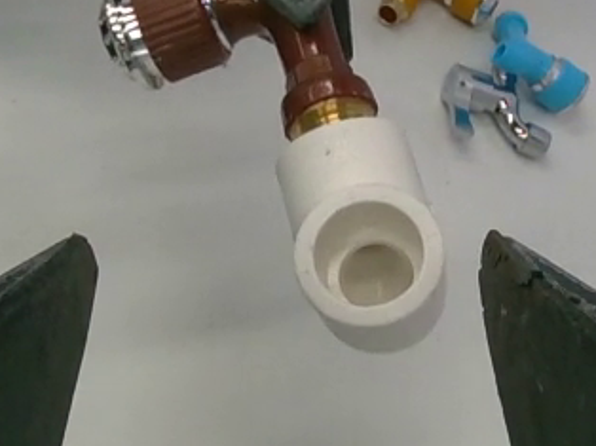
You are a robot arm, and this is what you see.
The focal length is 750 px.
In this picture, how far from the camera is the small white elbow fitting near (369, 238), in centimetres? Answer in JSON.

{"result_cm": 17.9}

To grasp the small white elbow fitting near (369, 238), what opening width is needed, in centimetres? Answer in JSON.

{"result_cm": 3.3}

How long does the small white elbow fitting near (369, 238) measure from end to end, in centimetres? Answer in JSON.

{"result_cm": 5.8}

